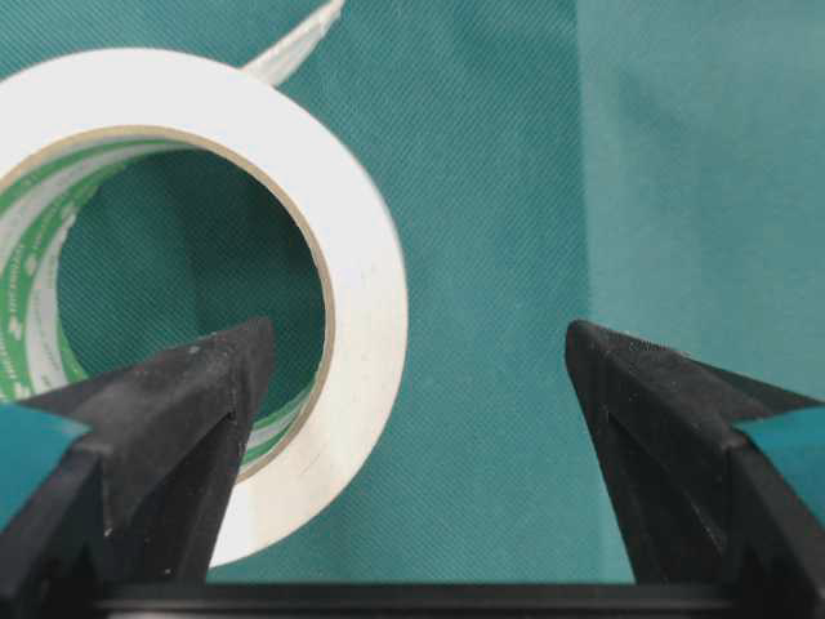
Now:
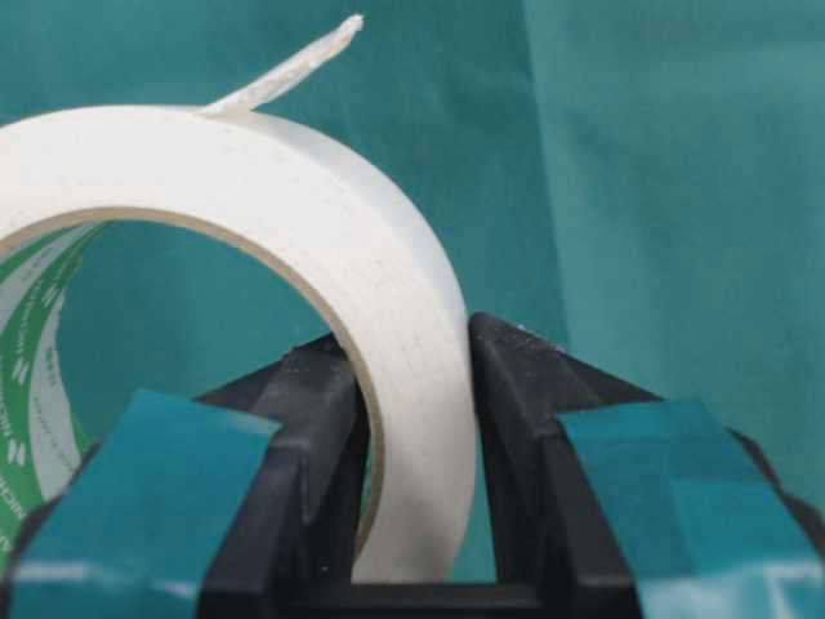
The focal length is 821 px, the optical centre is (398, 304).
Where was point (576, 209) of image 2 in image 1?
[617, 199]
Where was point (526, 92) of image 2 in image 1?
[564, 39]
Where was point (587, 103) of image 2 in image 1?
[642, 61]
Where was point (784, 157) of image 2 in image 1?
out of view
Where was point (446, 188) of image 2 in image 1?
[449, 156]
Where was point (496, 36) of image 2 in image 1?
out of view
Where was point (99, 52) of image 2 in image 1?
out of view
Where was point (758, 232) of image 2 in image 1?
out of view
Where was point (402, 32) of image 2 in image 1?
out of view
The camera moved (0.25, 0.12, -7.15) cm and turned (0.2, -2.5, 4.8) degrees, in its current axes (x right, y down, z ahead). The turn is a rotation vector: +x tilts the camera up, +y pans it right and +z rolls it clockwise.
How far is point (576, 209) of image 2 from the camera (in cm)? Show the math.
Same point in image 1: (617, 199)
Lens distortion: small
Corrected for the turn = (617, 199) rotated by (-0.2, 2.5, -4.8) degrees = (646, 181)
Shift in x = 646 - 576 = 70 px
Pixels from centre = 646 - 398 = 248 px
Depth = (focal length * move right - pixels from centre * move ahead) / shift = (821 * 0.25 - 248 * (-7.15)) / 70 = (205.25 - (-1773.2)) / 70 = 1978.45 / 70 = 28.3 cm
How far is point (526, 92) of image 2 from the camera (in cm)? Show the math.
Same point in image 1: (564, 39)
Lens distortion: small
Corrected for the turn = (564, 39) rotated by (-0.2, 2.5, -4.8) degrees = (578, 25)
Shift in y = 25 - 92 = -67 px
Pixels from centre = 25 - 304 = -279 px
Depth = (focal length * move down - pixels from centre * move ahead) / shift = (821 * 0.12 - (-279) * (-7.15)) / (-67) = (98.52 - 1994.85) / (-67) = -1896.33 / (-67) = 28.3 cm
